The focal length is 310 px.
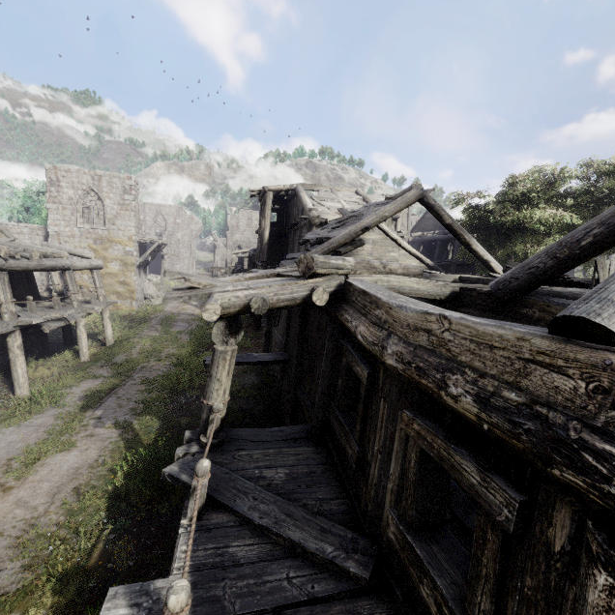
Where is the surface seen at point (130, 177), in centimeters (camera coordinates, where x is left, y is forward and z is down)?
(1460, 2546, -1074)

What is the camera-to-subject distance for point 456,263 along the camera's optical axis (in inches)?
1031

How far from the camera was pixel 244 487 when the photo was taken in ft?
14.9

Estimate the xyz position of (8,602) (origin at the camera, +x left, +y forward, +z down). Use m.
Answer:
(4.53, 4.69, 4.47)

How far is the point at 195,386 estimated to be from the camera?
43.3ft

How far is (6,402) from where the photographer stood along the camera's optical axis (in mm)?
11045

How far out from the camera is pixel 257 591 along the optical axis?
3.23 meters

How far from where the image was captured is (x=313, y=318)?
7.41 meters

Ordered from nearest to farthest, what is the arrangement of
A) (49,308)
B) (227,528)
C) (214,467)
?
(227,528), (214,467), (49,308)

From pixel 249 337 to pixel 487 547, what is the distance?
2038 centimetres

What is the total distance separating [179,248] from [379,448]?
5141 centimetres

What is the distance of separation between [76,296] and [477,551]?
18.3m

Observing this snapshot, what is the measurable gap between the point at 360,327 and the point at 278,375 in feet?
26.4

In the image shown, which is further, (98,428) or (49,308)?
(49,308)

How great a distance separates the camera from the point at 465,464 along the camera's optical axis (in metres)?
2.31

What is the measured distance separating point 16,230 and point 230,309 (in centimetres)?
2981

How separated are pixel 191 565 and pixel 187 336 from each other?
18571mm

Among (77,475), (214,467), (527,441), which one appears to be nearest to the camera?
(527,441)

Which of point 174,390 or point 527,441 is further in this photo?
point 174,390

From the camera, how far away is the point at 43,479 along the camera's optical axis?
7.18 m

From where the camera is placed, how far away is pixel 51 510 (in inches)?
250

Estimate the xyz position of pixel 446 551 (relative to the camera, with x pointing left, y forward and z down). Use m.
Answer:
(-1.26, 2.82, 2.22)

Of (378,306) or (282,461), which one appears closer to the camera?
(378,306)
